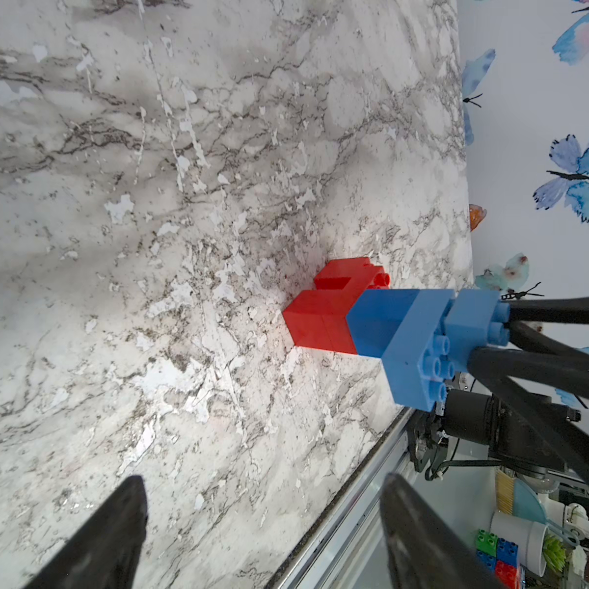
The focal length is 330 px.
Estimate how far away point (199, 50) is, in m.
0.20
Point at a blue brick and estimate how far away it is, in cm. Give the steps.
Pixel: (380, 309)
Endpoints: (356, 349), (391, 289)
Span in pixels = √((391 - 356)² + (349 - 289)²) = 69 px
Physical span ≈ 4.3 cm
Depth = focal length × physical span / span in pixels = 330 × 4.3 / 69 = 20.6 cm
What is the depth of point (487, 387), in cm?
15.8
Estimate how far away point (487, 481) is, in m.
0.71
